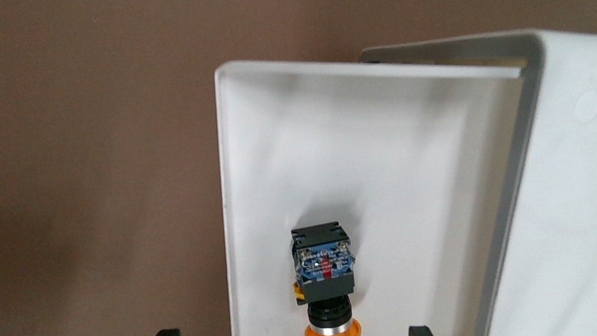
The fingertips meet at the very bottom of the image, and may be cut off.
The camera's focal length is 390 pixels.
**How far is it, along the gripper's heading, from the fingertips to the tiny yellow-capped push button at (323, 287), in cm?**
4.9 centimetres

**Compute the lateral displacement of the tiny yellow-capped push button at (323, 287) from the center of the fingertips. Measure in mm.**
right by 12 millimetres

